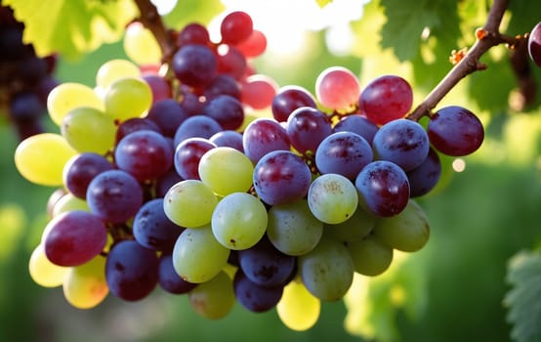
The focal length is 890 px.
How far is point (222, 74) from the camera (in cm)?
35.1
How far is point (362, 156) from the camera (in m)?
0.275
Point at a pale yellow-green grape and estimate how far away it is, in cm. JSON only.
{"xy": [43, 158], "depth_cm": 33.4}
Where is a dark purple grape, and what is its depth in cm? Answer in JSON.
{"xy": [74, 237], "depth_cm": 29.9}
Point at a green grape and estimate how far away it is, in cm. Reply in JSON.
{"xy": [327, 270], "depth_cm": 28.9}
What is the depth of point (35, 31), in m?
0.386
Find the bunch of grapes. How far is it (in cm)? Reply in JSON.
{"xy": [233, 180], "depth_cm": 28.0}
